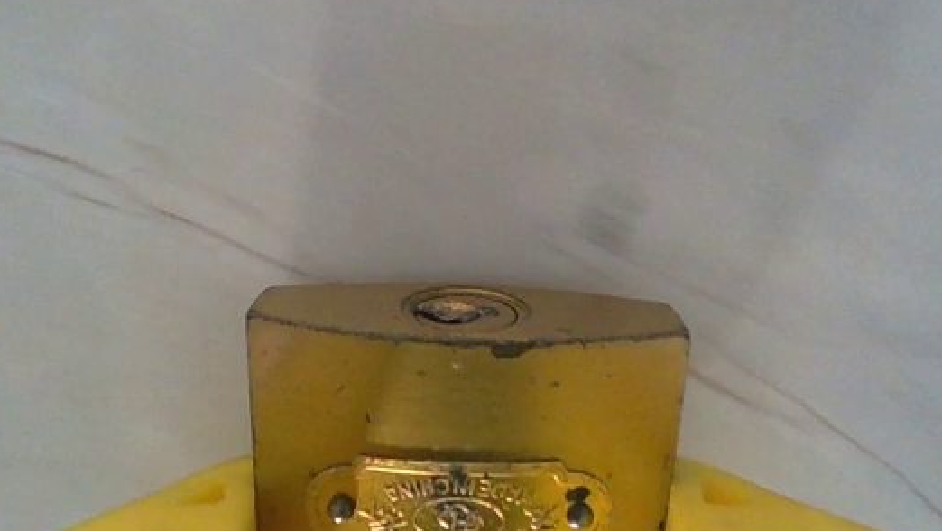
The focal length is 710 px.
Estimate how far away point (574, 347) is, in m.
0.070
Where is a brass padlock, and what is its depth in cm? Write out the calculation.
Position in the image: (464, 447)
Edge pixels: (256, 464), (672, 472)
Size in pixels = √((672 - 256)² + (472 - 464)²) = 416 px
Physical size ≈ 4.5 cm
Depth = focal length · physical size / size in pixels = 710 · 4.5 / 416 = 7.7 cm
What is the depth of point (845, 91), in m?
0.091
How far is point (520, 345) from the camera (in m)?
0.069
